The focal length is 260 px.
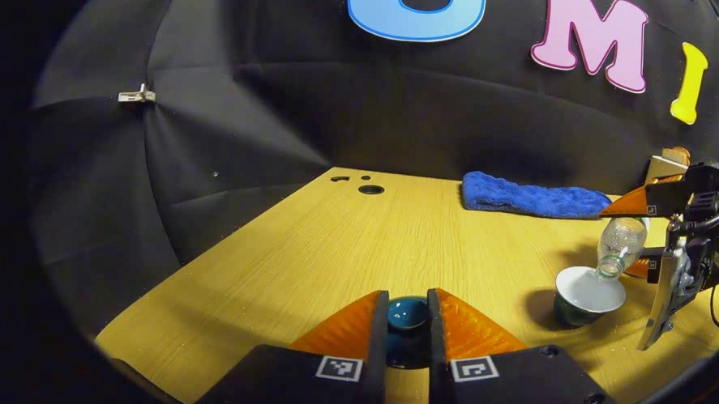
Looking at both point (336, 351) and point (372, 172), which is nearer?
point (336, 351)

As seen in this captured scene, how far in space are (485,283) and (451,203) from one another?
26.3cm

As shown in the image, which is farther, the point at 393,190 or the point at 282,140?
the point at 282,140

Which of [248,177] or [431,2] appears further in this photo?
[248,177]

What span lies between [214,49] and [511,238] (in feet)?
2.575

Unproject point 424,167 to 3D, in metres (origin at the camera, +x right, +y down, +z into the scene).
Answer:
(0.159, -0.097, 0.613)

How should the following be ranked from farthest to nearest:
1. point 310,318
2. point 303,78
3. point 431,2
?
point 303,78, point 431,2, point 310,318

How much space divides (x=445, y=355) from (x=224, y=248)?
31.6cm

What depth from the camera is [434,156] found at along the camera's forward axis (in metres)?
0.585

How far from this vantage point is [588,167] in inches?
18.16

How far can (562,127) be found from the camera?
43.2cm

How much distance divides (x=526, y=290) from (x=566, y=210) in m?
0.298

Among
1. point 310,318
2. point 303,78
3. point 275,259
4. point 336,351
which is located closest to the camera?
point 336,351

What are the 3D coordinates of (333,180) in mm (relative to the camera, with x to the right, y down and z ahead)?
(-62, -57, 604)

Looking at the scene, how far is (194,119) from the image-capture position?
506 mm

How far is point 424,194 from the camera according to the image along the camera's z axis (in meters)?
0.533

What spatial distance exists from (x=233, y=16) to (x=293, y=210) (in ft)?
1.851

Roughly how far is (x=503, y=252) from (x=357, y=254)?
0.204 m

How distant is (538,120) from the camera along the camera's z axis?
17.54 inches

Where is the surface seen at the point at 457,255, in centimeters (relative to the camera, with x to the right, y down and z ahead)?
(12.7, 8.4, 31.9)

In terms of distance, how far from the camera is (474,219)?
42.5 cm

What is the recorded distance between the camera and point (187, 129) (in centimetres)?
50.6

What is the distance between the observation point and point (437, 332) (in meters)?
0.089
